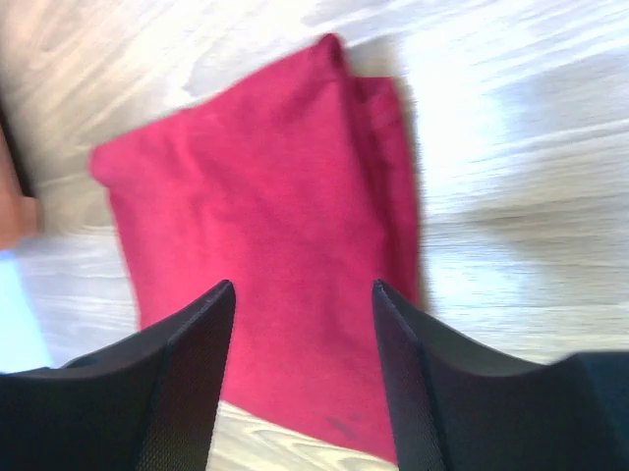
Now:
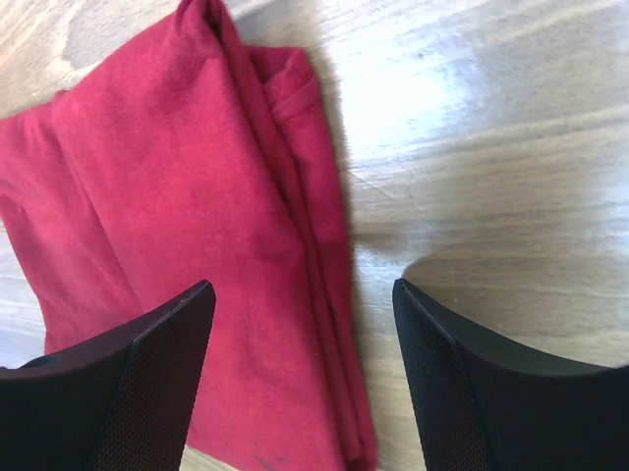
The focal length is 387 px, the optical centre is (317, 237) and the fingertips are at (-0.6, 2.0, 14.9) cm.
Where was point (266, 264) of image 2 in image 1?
[350, 247]
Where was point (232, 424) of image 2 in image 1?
[309, 389]
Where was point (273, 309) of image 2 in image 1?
[357, 284]
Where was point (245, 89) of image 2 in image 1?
[351, 107]
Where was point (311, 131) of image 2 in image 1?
[394, 141]
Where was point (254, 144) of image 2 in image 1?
[354, 149]
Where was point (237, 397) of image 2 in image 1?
[319, 363]
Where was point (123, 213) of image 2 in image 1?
[232, 208]
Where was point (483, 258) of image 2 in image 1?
[536, 239]
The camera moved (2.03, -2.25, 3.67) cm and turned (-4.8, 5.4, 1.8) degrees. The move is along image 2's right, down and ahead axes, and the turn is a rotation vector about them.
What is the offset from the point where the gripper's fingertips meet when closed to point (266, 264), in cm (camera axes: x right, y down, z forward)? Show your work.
Match in image 1: (350, 247)
Lens distortion: small
Corrected for the turn = (350, 247) rotated by (4.8, -5.4, -1.8) degrees = (313, 214)
Shift in y = 214 - 264 = -50 px
Pixels from centre = 214 - 237 = -23 px
Depth = (focal length × move down - pixels from centre × move ahead) / shift = (387 × (-2.25) - (-23) × 3.67) / (-50) = (-870.75 - (-84.41)) / (-50) = -786.34 / (-50) = 15.7 cm
Right of the camera = (x - centre x) × depth / focal length = (266 - 317) × 15.7 / 387 = -2.1 cm
Down from the camera = (y - centre y) × depth / focal length = (264 - 237) × 15.7 / 387 = 1.1 cm
From the fingertips = (right, down, depth) - fingertips = (-2.1, 1.1, 15.7) - (-0.6, 2.0, 14.9) = (-1.5, -0.9, 0.8) cm
Is that point where the fingertips would close? maybe
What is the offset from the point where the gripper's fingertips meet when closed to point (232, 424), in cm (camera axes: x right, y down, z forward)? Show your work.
Match in image 1: (309, 389)
Lens distortion: small
Corrected for the turn = (309, 389) rotated by (4.8, -5.4, -1.8) degrees = (277, 354)
Shift in y = 354 - 424 = -70 px
Pixels from centre = 354 - 237 = 117 px
Depth = (focal length × move down - pixels from centre × move ahead) / shift = (387 × (-2.25) - 117 × 3.67) / (-70) = (-870.75 - 429.39) / (-70) = -1300.14 / (-70) = 18.6 cm
Right of the camera = (x - centre x) × depth / focal length = (232 - 317) × 18.6 / 387 = -4.1 cm
Down from the camera = (y - centre y) × depth / focal length = (424 - 237) × 18.6 / 387 = 9.0 cm
From the fingertips = (right, down, depth) - fingertips = (-4.1, 9.0, 18.6) - (-0.6, 2.0, 14.9) = (-3.5, 7.0, 3.7) cm
Is that point where the fingertips would close? no
